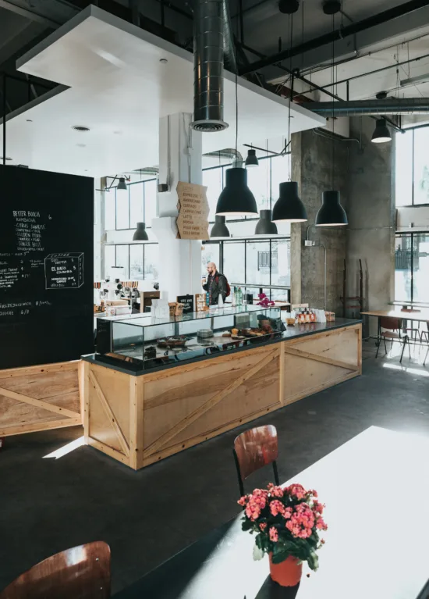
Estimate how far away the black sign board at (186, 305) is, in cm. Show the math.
Opposite edges: (186, 294), (186, 313)
True size: about 23.9 cm
Size in the image = 313 - 294 = 19 px
Focal length: about 440 px
Distance = focal length * true size / size in the image = 440 * 23.9 / 19 = 553.5 cm
